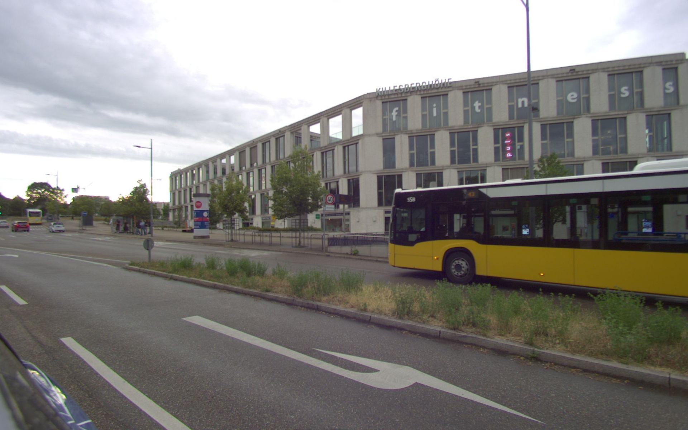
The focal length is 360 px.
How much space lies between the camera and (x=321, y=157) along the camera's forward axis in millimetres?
45908

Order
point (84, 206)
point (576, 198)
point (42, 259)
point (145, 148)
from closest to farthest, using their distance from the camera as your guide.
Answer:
point (576, 198), point (42, 259), point (145, 148), point (84, 206)

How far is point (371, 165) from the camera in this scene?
39.2m

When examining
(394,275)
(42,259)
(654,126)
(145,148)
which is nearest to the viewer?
(394,275)

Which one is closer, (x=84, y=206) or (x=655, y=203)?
(x=655, y=203)

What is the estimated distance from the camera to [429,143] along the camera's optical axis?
37.8 meters

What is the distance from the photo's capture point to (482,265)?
9986 mm

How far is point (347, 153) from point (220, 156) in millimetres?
37519

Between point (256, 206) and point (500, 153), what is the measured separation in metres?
37.5

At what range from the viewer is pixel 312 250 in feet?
68.5

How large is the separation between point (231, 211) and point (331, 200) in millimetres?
11027

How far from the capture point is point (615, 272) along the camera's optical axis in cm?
781

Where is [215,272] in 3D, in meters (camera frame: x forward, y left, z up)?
(9.46, 3.27, -1.52)

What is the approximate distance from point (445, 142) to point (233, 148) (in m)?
41.8

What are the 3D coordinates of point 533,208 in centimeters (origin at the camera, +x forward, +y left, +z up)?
(1136, -618, 17)

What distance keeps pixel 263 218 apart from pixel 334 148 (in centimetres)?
1938

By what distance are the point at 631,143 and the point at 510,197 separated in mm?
31810

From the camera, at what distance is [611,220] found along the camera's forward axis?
786 cm

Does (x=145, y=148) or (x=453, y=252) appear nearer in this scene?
(x=453, y=252)

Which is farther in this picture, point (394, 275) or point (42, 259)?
point (42, 259)

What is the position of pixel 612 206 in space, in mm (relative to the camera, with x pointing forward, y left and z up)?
(7965, -6109, 164)

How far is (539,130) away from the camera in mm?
34337

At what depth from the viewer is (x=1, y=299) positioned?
22.4 feet
